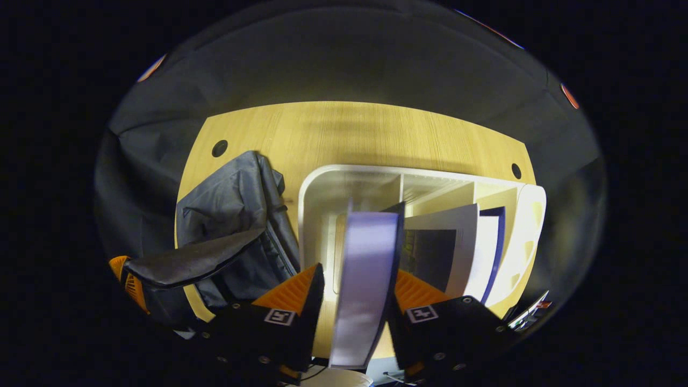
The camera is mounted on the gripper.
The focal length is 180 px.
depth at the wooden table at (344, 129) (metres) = 0.358
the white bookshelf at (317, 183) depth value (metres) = 0.152
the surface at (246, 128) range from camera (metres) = 0.368
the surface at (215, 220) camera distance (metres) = 0.275
